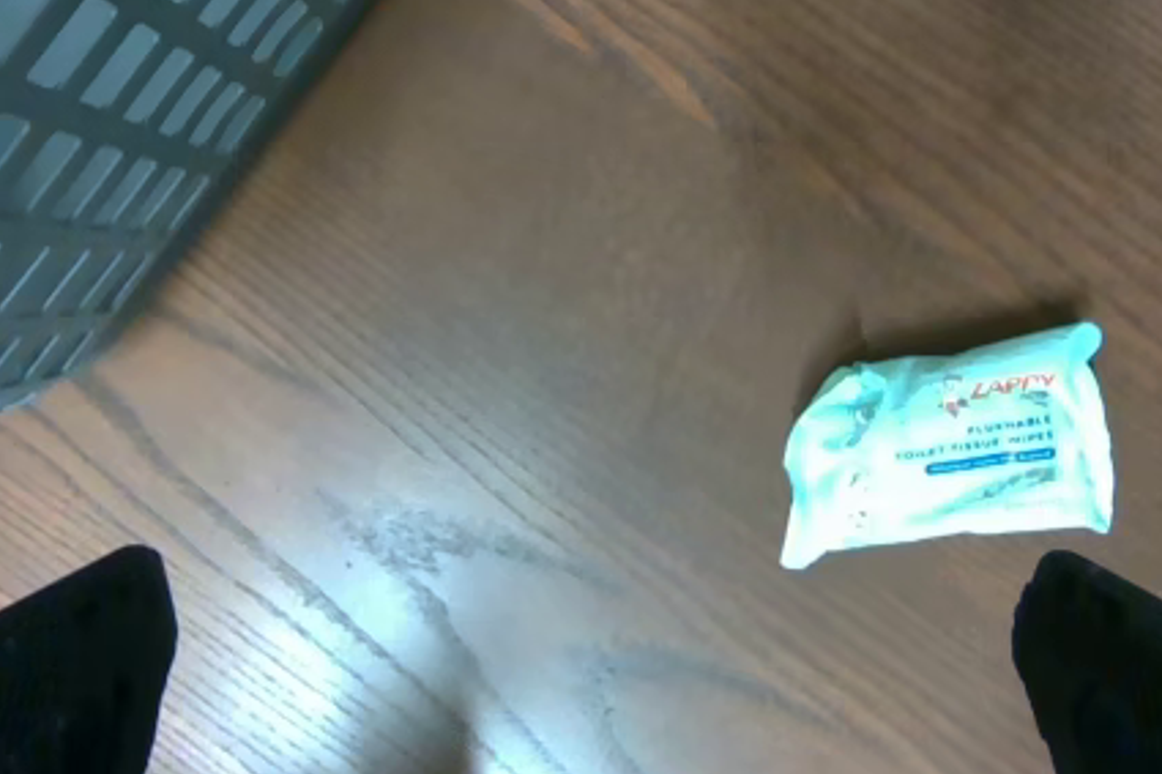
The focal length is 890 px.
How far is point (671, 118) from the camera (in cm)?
37.3
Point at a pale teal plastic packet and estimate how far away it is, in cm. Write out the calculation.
Location: (944, 444)
Edges: (785, 464), (1105, 426)
Size in the image = √((1105 - 785)² + (464 - 426)²) = 322 px
True size ≈ 12.0 cm
Depth = focal length × true size / size in the image = 890 × 12.0 / 322 = 33.2 cm
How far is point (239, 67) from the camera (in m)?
0.30
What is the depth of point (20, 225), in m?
0.25
